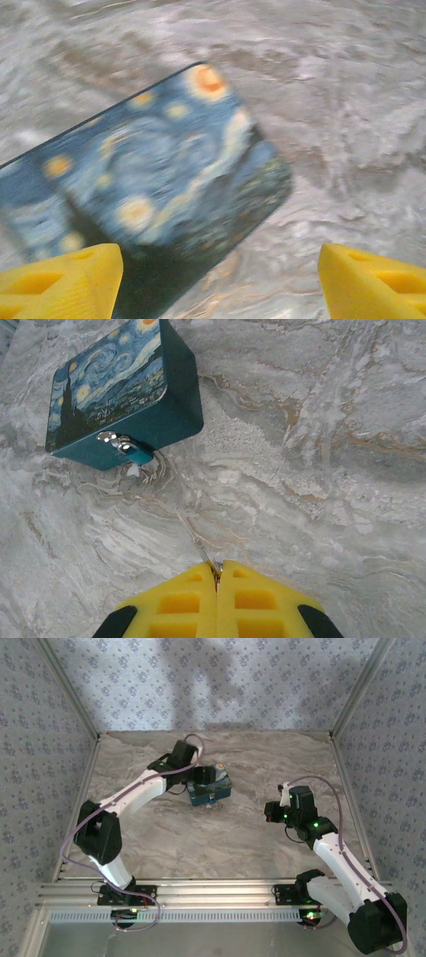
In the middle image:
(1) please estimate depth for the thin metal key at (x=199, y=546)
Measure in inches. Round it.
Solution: 10 in
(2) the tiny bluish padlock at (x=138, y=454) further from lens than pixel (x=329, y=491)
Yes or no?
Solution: Yes
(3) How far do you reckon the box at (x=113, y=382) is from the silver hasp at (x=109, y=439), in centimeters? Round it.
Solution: 6 cm
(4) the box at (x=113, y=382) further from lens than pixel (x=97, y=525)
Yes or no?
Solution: No
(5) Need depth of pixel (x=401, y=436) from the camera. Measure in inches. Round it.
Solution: 8 in
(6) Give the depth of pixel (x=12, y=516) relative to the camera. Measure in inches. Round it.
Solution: 17 in
